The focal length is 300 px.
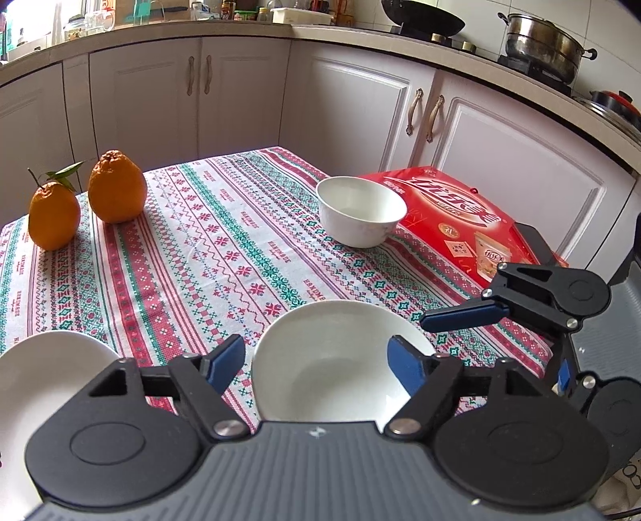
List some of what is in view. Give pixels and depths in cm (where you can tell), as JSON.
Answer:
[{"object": "red box", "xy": [461, 217], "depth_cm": 50.2}, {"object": "top bowl", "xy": [333, 365], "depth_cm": 17.2}, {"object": "tabletop", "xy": [200, 249], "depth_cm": 31.4}, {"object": "white small bowl", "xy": [361, 211]}]

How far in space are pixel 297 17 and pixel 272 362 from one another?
125.5cm

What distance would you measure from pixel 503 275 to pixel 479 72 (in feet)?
2.042

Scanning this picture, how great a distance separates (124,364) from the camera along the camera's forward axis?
82 mm

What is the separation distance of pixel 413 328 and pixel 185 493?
0.159 meters

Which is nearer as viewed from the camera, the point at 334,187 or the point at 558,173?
the point at 334,187

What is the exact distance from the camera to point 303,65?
3.087 feet

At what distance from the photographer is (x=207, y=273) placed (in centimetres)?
29.0

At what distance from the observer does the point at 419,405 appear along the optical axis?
6.8 cm

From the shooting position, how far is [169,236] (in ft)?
1.053

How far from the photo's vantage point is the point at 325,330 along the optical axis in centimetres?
17.8

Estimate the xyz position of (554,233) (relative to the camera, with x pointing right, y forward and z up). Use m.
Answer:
(0.595, 0.570, 0.090)

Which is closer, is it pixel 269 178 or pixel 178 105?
pixel 269 178

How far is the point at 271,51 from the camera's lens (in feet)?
2.968

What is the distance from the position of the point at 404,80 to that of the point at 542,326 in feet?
2.646

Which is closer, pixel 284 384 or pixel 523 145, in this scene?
pixel 284 384

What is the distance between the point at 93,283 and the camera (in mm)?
248

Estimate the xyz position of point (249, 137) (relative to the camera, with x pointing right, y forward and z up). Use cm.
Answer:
(-27.6, 111.8, 53.9)
